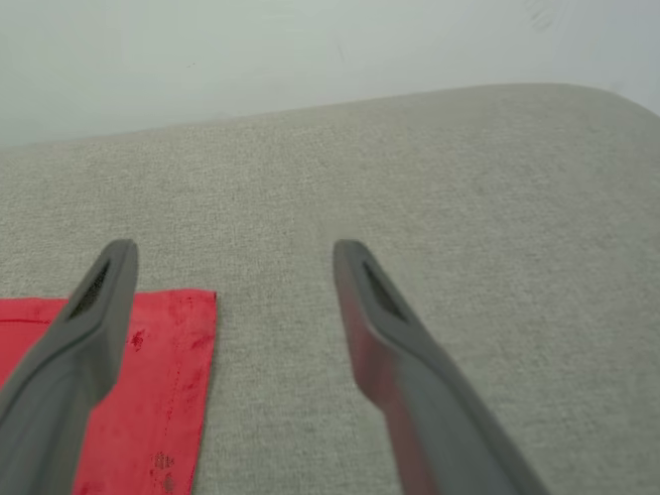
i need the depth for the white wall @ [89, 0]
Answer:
Approximately 17.7 inches.
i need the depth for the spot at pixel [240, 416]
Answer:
Approximately 7.4 inches.
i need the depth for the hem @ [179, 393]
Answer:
Approximately 7.4 inches.
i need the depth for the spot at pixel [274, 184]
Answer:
Approximately 11.8 inches.
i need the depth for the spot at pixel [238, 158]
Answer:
Approximately 12.9 inches.
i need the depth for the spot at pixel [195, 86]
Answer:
Approximately 21.0 inches.
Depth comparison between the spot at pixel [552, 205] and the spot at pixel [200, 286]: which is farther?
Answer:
The spot at pixel [552, 205].
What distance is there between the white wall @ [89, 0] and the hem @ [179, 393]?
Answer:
Approximately 17.4 inches.
